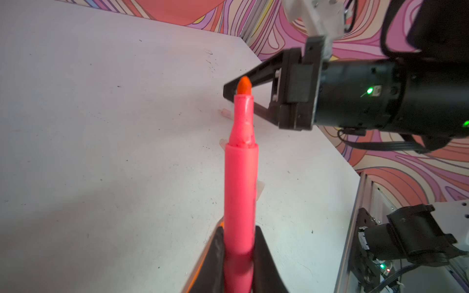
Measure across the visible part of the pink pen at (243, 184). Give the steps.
Real size ≈ 1.3 cm
Edge pixels: (224, 184), (255, 185)
Size in pixels = √((255 - 224)² + (185 - 184)²) = 31 px
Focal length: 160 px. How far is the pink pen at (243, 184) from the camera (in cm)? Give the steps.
Distance from the camera = focal length × real size / size in pixels = 160 × 1.3 / 31 = 6.7 cm
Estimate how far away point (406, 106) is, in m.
0.125
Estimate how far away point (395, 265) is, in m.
0.380
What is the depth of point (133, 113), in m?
0.270
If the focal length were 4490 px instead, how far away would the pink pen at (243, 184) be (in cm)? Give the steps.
Distance from the camera = focal length × real size / size in pixels = 4490 × 1.3 / 31 = 188.3 cm
